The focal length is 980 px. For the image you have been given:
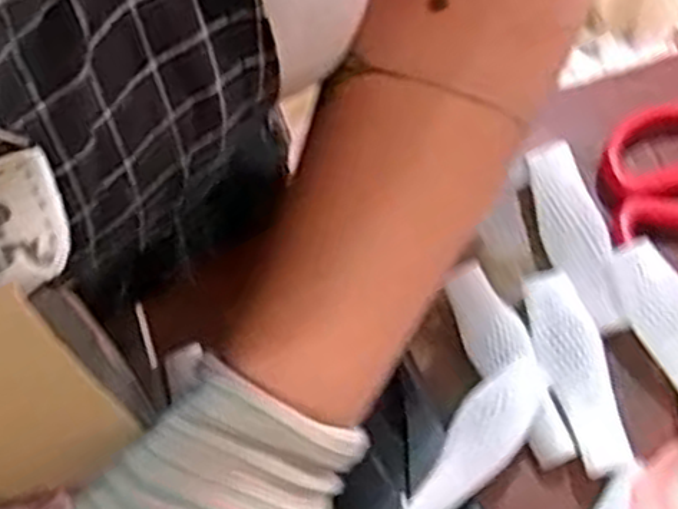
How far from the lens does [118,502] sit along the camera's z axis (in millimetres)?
293

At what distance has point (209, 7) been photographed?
22.2 centimetres

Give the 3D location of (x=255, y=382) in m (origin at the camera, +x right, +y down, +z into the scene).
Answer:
(-0.026, 0.039, 0.299)

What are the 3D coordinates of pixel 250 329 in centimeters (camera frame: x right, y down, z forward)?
(-2.8, 2.4, 30.4)

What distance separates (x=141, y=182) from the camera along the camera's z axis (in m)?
0.233

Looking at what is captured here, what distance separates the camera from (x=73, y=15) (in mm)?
193

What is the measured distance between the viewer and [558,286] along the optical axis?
439mm

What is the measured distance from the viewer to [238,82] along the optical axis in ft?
0.799

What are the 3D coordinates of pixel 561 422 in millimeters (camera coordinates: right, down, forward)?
(93, 71, 409)

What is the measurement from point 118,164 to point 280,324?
0.097m

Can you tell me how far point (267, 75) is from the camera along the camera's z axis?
0.253 m

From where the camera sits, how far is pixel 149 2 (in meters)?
0.209

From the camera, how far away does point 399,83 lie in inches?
12.07
